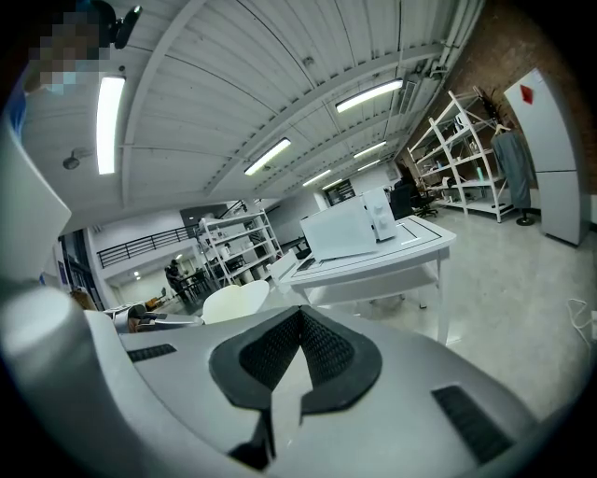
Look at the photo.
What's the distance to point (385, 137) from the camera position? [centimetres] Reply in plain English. Relative to the camera, point (385, 137) sits at a depth of 389.1 cm.
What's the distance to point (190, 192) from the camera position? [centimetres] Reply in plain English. Relative to the camera, point (190, 192) sits at a depth of 289.7 cm.
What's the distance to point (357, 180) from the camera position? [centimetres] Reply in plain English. Relative to the camera, point (357, 180) sits at a depth of 487.0 cm.
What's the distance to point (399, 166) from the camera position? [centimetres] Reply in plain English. Relative to the camera, point (399, 166) sits at a depth of 387.3 cm.
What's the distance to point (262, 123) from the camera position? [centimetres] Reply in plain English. Relative to the camera, point (262, 123) sits at a depth of 200.1 cm.
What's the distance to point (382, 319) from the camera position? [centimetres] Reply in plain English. Relative to the camera, point (382, 319) sits at a depth of 101.5 cm.
